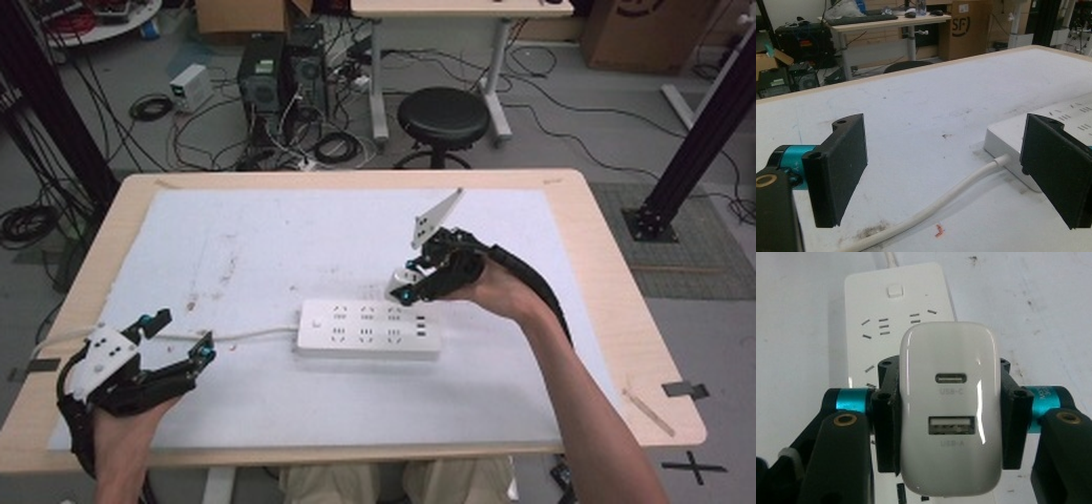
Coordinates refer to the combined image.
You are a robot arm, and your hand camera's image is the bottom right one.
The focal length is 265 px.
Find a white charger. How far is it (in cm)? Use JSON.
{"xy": [950, 410], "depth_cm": 9.4}
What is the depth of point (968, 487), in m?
0.091
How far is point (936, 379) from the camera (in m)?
0.096
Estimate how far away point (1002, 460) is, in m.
0.095
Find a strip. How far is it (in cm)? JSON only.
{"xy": [876, 301], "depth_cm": 21.7}
